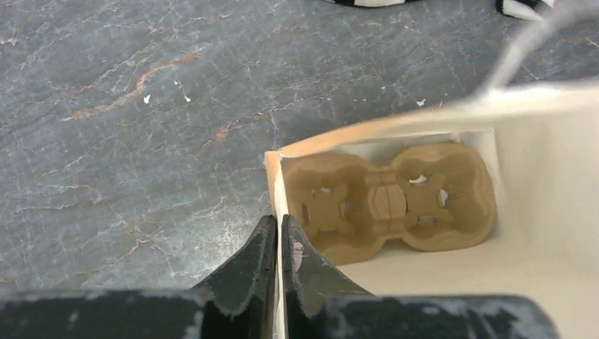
Question: Not the pixel distance, the real one: how far is the spot at (222, 259) from the spot at (33, 175), in mm? No need to be exact.
Answer: Approx. 238 millimeters

Question: Not the pixel distance, the real one: how far is the spot at (160, 24) from the spot at (14, 99), in mm? No need to be exact.
Answer: Approx. 192 millimeters

Question: Not the pixel distance, the real one: how far is the spot at (492, 31) from the spot at (162, 201), in mm? No need to be exact.
Answer: Approx. 429 millimeters

Question: Depth reading at the spot at (492, 31), in mm? No need to be exact.
Answer: Approx. 442 millimeters

Question: distance from camera to the spot at (222, 259), in mm? No need to be exact.
Answer: Approx. 404 millimeters

Question: What is the distance between the camera and the spot at (162, 201), in mm? No need to be exact.
Answer: Approx. 408 millimeters

Question: Guess how far the spot at (160, 24) is from the lens. Answer in mm. No need to be exact.
Answer: Approx. 429 millimeters

